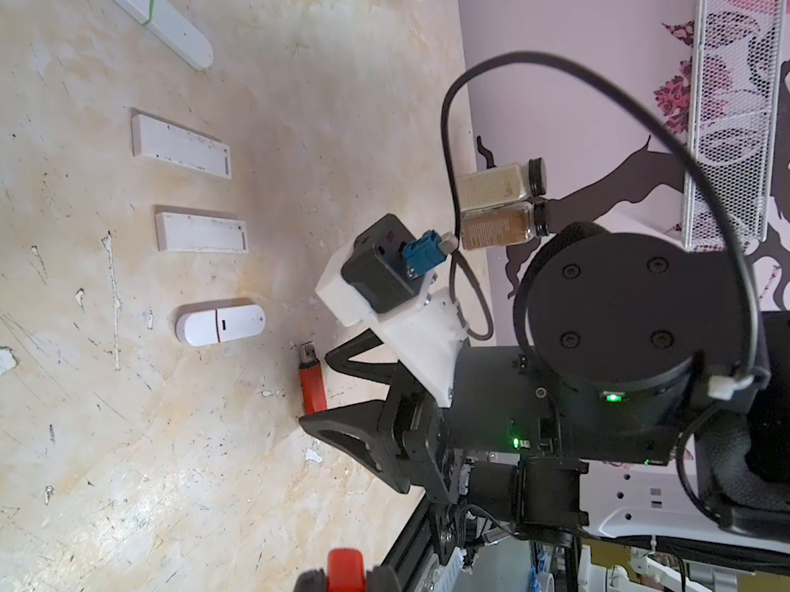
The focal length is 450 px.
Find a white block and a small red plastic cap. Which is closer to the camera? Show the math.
White block: at (164, 141), depth ≈ 22.2 cm
Small red plastic cap: at (344, 571), depth ≈ 9.0 cm
Depths: 9.0 < 22.2
Answer: small red plastic cap
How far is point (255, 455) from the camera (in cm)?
27.9
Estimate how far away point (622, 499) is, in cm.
42.0
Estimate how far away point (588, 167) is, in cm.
67.4
